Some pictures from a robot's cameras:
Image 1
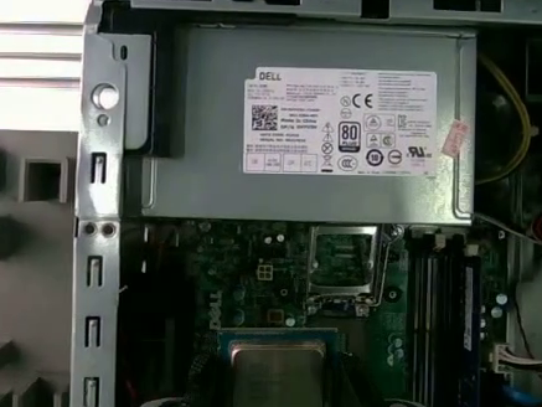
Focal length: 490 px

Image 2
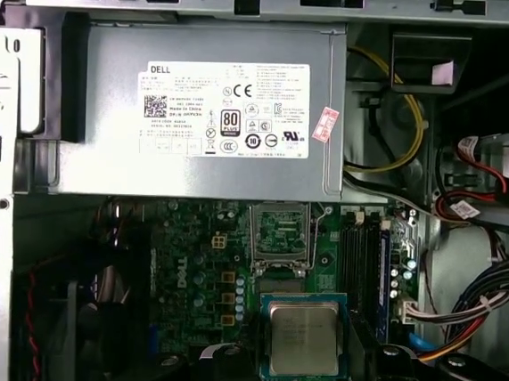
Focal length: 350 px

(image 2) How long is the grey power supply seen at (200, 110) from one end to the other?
4.5 inches.

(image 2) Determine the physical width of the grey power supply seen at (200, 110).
3.1 inches.

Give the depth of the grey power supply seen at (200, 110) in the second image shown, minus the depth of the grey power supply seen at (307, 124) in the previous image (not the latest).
-1.5 inches.

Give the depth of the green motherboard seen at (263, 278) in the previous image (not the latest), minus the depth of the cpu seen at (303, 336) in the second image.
7.2 inches.

